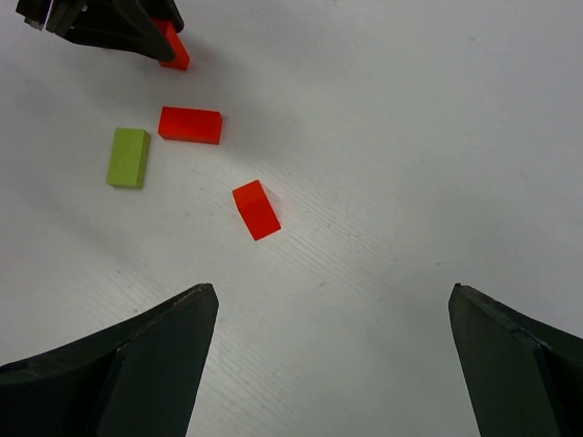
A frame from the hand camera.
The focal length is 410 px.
(1) Turn the image a quarter turn anticlockwise: which of the slanted red block at (x=181, y=61) or the lime green block at (x=128, y=160) is then nearer the left-hand edge?
Solution: The slanted red block.
(2) Nudging the slanted red block at (x=181, y=61) so it sits further from the image's vertical centre line means moving it which way, left or right?
Solution: Left.
